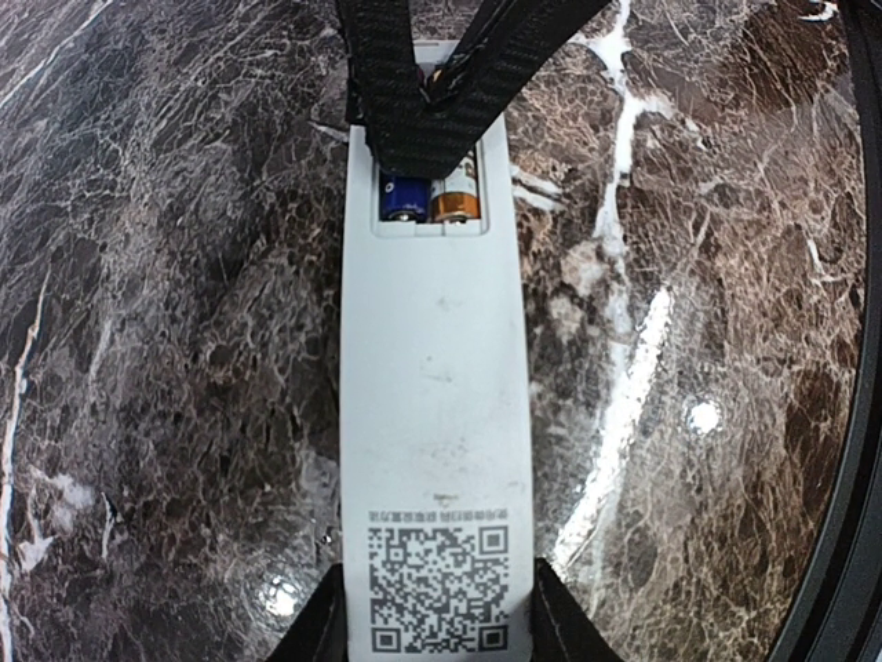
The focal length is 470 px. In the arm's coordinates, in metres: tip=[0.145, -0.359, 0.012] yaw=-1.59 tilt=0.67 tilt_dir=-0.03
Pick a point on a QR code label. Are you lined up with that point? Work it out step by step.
QR code label: pixel (438, 579)
Going straight down, the gripper lands at: (440, 583)
Offset right in the picture ≈ -0.001 m
Offset up in the picture ≈ 0.006 m
Picture right, in the arm's axes = (cos(yaw), sin(yaw)) = (cos(-1.59), sin(-1.59)) = (-0.019, -1.000)
Picture up, in the arm's axes = (-sin(yaw), cos(yaw)) = (1.000, -0.019)
Move = offset right · picture right + offset up · picture up = -0.001 · (-0.019, -1.000) + 0.006 · (1.000, -0.019) = (0.006, 0.001) m
Goal = tip + move = (0.145, -0.359) + (0.006, 0.001) = (0.151, -0.358) m
Length of the move = √(0.006² + 0.001²) = 0.006 m
Lined up (within 0.02 m)? 0.006 < 0.02, so yes
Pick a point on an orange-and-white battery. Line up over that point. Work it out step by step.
Orange-and-white battery: pixel (455, 193)
Going straight down, the gripper lands at: (440, 583)
Offset right in the picture ≈ 0.003 m
Offset up in the picture ≈ 0.081 m
Picture right, in the arm's axes = (cos(yaw), sin(yaw)) = (cos(-1.59), sin(-1.59)) = (-0.019, -1.000)
Picture up, in the arm's axes = (-sin(yaw), cos(yaw)) = (1.000, -0.019)
Move = offset right · picture right + offset up · picture up = 0.003 · (-0.019, -1.000) + 0.081 · (1.000, -0.019) = (0.081, -0.005) m
Goal = tip + move = (0.145, -0.359) + (0.081, -0.005) = (0.226, -0.364) m
Length of the move = √(0.081² + (-0.005)²) = 0.081 m
Lined up to begin with (within 0.02 m)? 0.081 ≥ 0.02, so no
